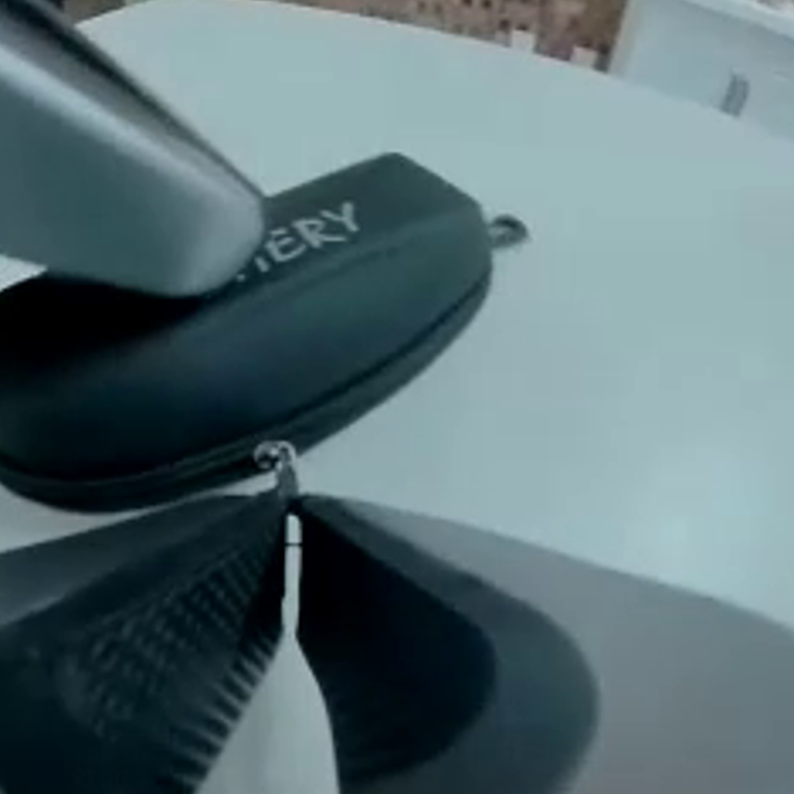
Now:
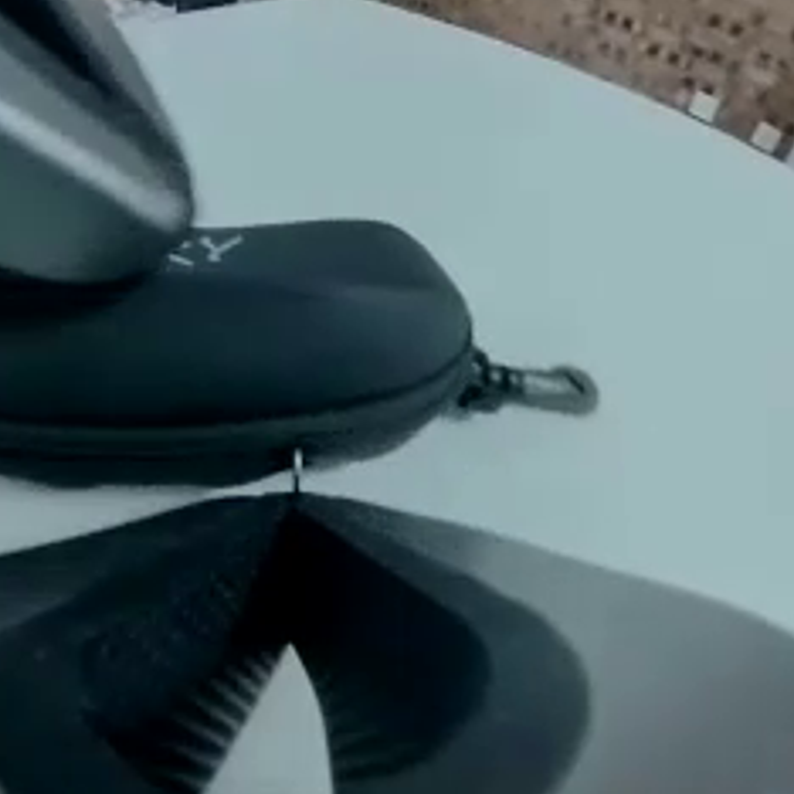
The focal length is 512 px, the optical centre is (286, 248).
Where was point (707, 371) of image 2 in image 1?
[643, 262]
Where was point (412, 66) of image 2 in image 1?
[286, 52]
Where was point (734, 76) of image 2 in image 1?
[545, 10]
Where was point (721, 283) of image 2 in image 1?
[622, 189]
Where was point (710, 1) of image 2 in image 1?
out of view
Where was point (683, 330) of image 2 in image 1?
[612, 234]
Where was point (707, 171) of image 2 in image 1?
[573, 98]
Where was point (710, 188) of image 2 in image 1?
[582, 112]
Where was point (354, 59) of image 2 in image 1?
[230, 55]
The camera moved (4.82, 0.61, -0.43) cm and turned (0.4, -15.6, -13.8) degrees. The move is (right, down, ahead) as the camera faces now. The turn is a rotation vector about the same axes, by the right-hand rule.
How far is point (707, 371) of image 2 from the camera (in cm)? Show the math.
In image 1: (643, 262)
Lens distortion: too large to triangulate
Depth ~ 16.9 cm
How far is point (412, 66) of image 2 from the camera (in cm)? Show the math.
In image 1: (286, 52)
Lens distortion: too large to triangulate
Depth ~ 41.4 cm
